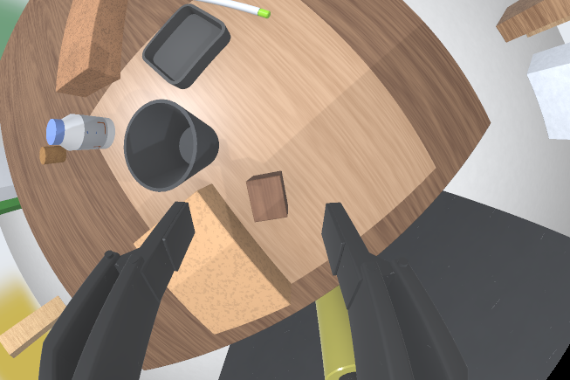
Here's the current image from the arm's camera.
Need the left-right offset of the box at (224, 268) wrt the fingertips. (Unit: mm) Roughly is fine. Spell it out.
Left thirty-eight millimetres
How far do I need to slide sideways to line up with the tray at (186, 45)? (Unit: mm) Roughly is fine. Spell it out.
Left ninety-six millimetres
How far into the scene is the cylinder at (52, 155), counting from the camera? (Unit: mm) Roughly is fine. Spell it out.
Two hundred twenty-eight millimetres
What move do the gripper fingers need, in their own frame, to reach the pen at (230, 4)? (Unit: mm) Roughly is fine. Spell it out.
Left forty-one millimetres; up one hundred eighty millimetres; forward one hundred sixty millimetres
